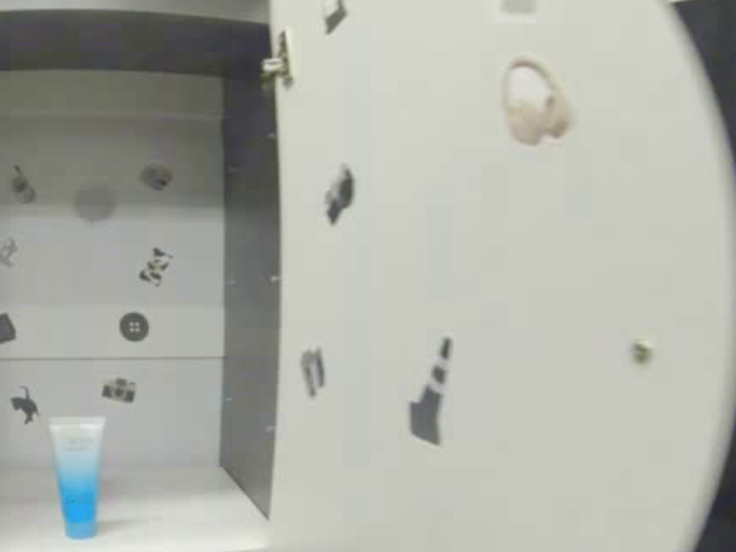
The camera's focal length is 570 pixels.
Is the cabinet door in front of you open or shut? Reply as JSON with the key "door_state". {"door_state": "open"}
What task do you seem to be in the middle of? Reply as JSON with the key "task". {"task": "opening or closing a cabinet, or putting in or taking out an item"}
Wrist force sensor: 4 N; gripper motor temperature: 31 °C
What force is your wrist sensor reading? My wrist force sensor is reading 4 N.
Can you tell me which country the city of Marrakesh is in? Morocco
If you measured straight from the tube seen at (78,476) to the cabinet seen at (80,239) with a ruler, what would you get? 371mm
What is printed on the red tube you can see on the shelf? The tube isn't red; it's white at the top fading to blue, and its print is too blurry to read.
